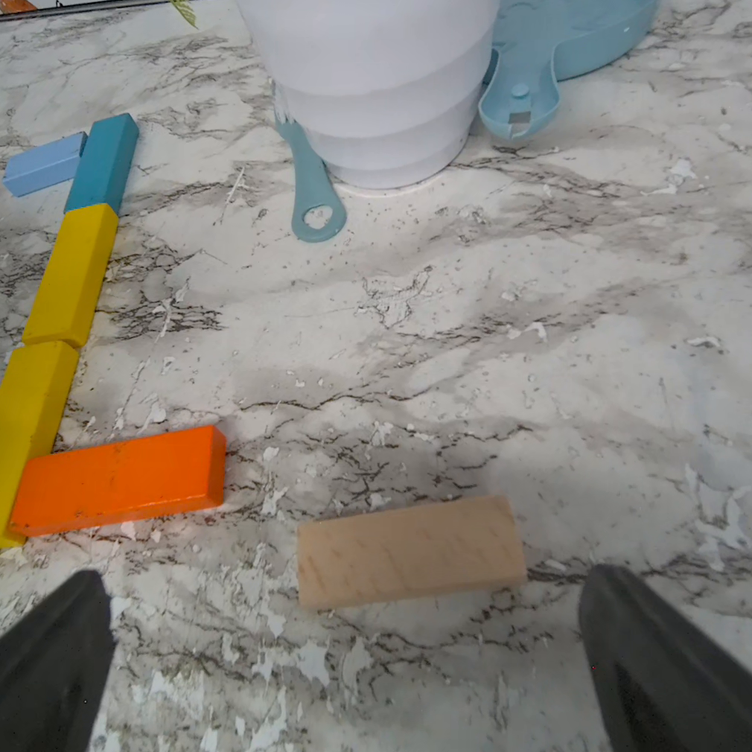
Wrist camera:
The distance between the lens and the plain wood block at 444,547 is 167 mm.
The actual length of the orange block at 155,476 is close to 92 mm.
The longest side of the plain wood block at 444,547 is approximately 75 mm.
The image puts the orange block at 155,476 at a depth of 204 mm.
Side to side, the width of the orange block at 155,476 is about 31 mm.
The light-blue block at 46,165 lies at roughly 351 mm from the camera.
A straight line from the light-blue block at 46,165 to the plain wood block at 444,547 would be 347 mm long.
